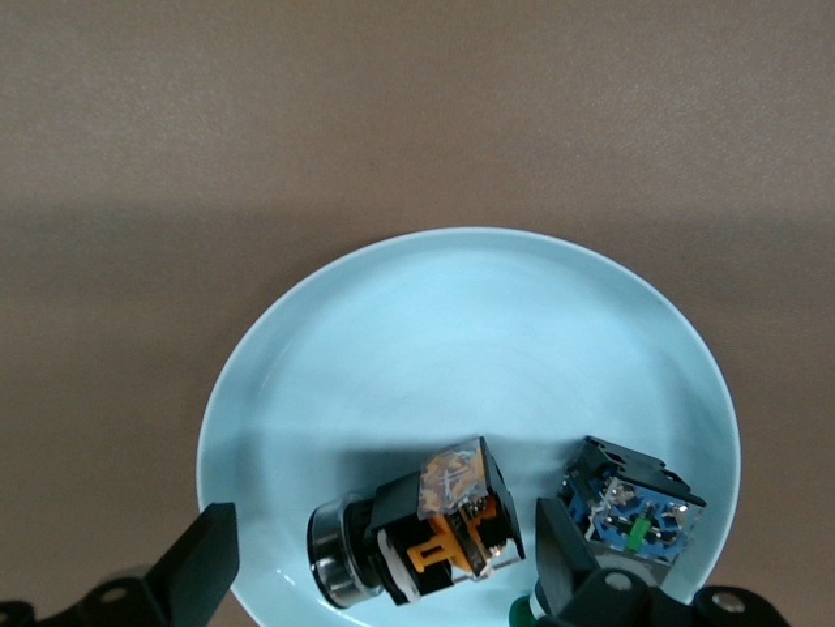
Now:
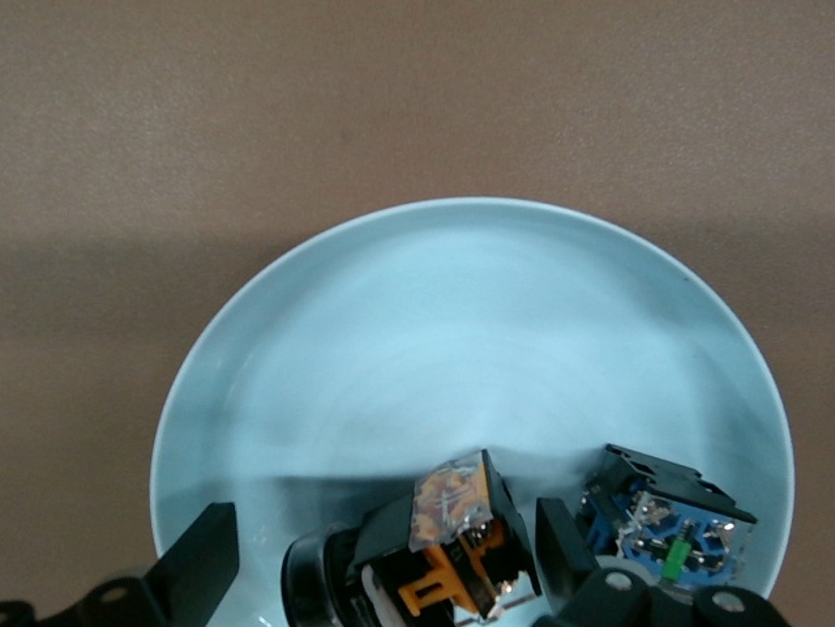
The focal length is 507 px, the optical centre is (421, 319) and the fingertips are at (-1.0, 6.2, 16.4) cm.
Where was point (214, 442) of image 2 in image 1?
[253, 413]
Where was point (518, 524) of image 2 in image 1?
[508, 500]
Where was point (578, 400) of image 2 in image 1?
[563, 397]
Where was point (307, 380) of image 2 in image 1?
[334, 368]
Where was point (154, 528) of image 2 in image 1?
[198, 481]
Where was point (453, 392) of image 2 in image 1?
[457, 385]
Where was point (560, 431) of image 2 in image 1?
[547, 423]
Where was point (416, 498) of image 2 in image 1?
[423, 476]
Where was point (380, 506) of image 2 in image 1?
[391, 482]
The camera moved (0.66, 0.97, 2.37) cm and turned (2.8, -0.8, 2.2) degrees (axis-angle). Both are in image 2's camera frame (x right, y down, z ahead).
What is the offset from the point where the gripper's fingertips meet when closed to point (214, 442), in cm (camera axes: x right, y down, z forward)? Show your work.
Match in image 1: (253, 413)
Lens distortion: small
Without the rotation = (253, 413) rotated by (-2.8, 0.8, -2.2) degrees = (263, 445)
Parallax in x = 263 - 214 = 49 px
Pixels from centre = 263 - 421 = -158 px
Depth = (focal length * move right - pixels from centre * move ahead) / parallax = (507 * 0.66 - (-158) * 2.37) / 49 = (334.62 - (-374.46)) / 49 = 709.08 / 49 = 14.5 cm
Right of the camera = (x - centre x) * depth / focal length = (214 - 421) * 14.5 / 507 = -5.9 cm
Down from the camera = (y - centre y) * depth / focal length = (442 - 319) * 14.5 / 507 = 3.5 cm
Offset = (right, down, depth) - fingertips = (-5.9, 3.5, 14.5) - (-1.0, 6.2, 16.4) = (-4.9, -2.7, -1.9) cm
Between the fingers? no
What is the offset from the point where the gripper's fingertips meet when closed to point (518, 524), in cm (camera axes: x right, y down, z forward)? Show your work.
Match in image 1: (508, 500)
Lens distortion: small
Without the rotation = (508, 500) rotated by (-2.8, 0.8, -2.2) degrees = (525, 525)
Parallax in x = 525 - 518 = 7 px, too small to triangulate
Depth by eye ~ 14.4 cm
Right of the camera = (x - centre x) * depth / focal length = (518 - 421) * 14.4 / 507 = 2.8 cm
Down from the camera = (y - centre y) * depth / focal length = (524 - 319) * 14.4 / 507 = 5.8 cm
Offset = (right, down, depth) - fingertips = (2.8, 5.8, 14.4) - (-1.0, 6.2, 16.4) = (3.8, -0.4, -2.0) cm
Between the fingers? maybe
